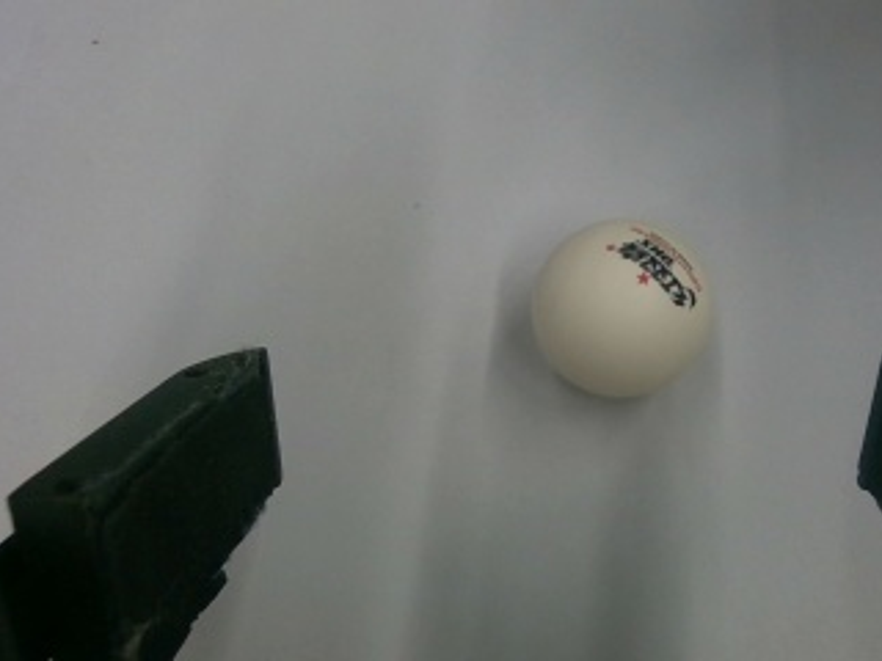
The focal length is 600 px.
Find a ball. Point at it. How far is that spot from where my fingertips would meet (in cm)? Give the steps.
Where the fingertips would meet: at (566, 370), depth ≈ 11.4 cm
Ball: at (621, 309), depth ≈ 12.0 cm
Forward = object depth - fingertip depth = 12.0 - 11.4 = 0.6 cm
Right of the fingertips ≈ 1.2 cm
Down from the fingertips ≈ -1.2 cm
Distance = √(forward² + right² + down²) = √(0.6² + 1.2² + (-1.2)²) = 1.8 cm
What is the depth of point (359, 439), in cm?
15.3
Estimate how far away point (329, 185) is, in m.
0.179
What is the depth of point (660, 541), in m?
0.142
